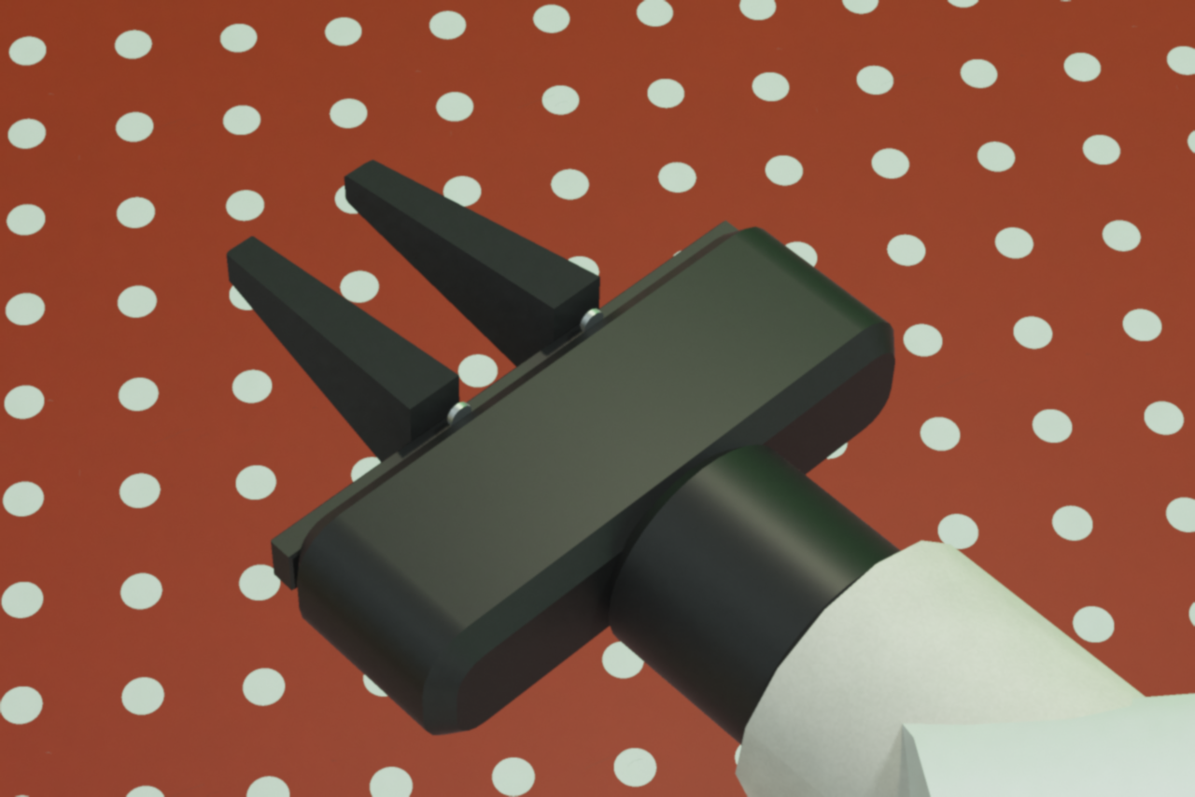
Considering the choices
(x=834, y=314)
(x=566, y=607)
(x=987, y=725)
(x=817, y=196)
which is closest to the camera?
(x=987, y=725)

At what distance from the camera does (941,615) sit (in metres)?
0.516

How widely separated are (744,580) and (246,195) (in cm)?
107.5

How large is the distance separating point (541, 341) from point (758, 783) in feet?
0.348

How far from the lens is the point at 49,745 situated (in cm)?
140.3

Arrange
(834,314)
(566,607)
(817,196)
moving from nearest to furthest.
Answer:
(566,607)
(834,314)
(817,196)

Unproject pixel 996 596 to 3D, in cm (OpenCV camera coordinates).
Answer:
(6.9, 3.4, 52.6)

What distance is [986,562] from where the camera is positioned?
1.465 m

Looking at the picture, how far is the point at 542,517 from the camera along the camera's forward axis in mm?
545

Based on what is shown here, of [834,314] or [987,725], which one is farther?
[834,314]

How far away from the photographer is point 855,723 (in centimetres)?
51.0

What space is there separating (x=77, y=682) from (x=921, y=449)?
1.387 feet

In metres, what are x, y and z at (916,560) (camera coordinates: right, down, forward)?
(0.055, 0.028, 0.526)

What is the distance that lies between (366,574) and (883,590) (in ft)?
0.299

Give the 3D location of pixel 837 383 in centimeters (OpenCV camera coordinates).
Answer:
(4.5, -0.3, 57.2)

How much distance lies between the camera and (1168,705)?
1.670 ft

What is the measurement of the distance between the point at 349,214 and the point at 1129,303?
0.401 meters

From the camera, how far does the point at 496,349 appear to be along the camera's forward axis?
1527 millimetres

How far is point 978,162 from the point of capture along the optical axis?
5.239 ft

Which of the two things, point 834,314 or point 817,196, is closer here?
point 834,314

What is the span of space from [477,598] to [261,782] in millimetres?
883

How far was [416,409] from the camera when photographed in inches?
22.18

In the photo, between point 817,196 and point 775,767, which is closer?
point 775,767
